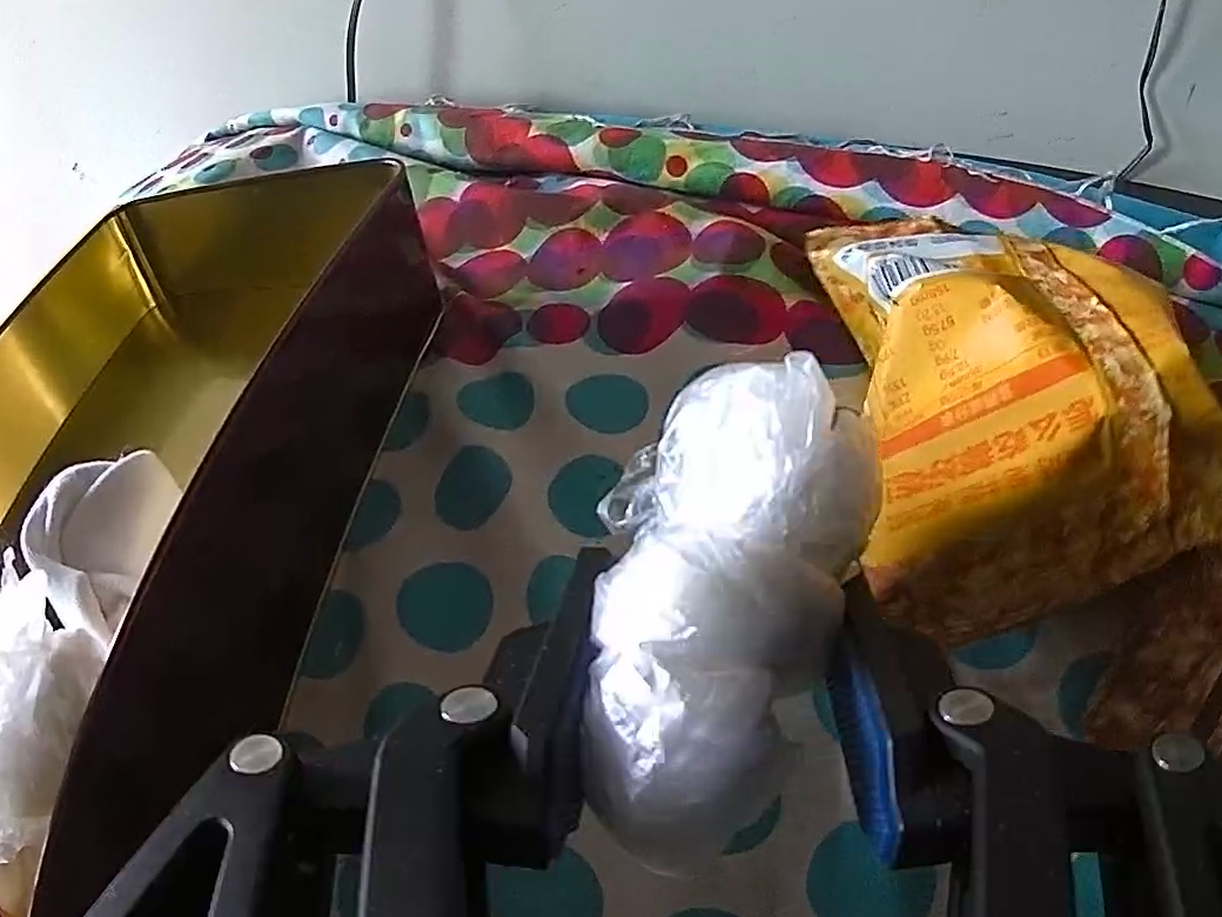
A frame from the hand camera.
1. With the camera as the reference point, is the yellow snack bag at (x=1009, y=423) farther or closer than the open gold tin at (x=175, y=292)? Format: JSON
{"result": "closer"}
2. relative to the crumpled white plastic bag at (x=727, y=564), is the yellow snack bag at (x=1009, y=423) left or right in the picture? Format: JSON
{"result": "right"}
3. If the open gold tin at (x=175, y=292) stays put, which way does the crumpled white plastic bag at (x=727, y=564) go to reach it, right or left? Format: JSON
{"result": "left"}
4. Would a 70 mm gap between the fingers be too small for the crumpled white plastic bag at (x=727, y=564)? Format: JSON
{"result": false}
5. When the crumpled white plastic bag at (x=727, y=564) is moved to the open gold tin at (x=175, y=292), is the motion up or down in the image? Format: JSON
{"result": "up"}
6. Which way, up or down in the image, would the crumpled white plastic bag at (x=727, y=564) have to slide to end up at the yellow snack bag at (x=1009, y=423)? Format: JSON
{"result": "up"}
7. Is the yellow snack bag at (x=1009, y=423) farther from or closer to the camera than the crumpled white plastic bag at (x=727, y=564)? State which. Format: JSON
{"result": "farther"}
